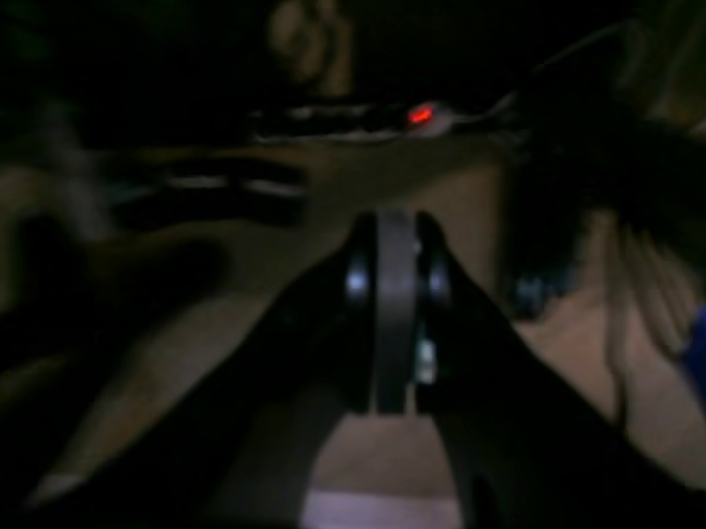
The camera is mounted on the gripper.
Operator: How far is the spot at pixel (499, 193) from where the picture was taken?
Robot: Approximately 81.5 centimetres.
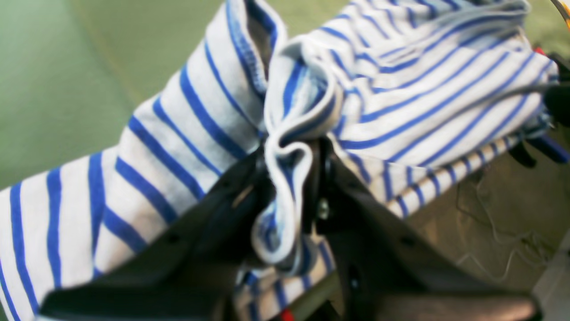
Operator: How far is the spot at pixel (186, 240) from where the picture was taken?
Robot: Approximately 6.2 centimetres.
